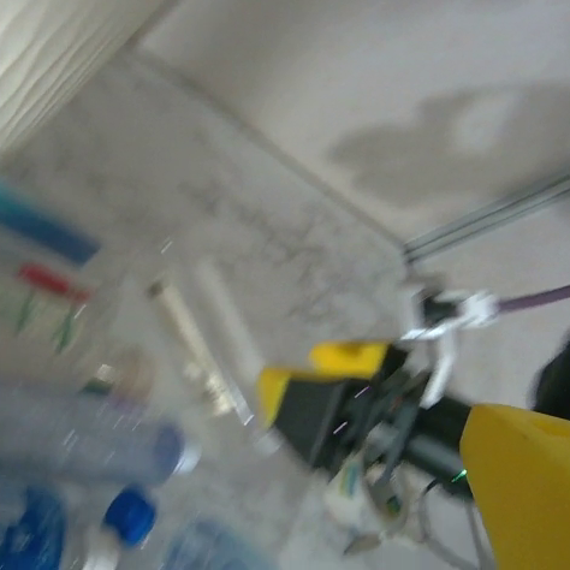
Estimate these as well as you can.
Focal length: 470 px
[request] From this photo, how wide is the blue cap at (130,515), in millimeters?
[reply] 31 mm
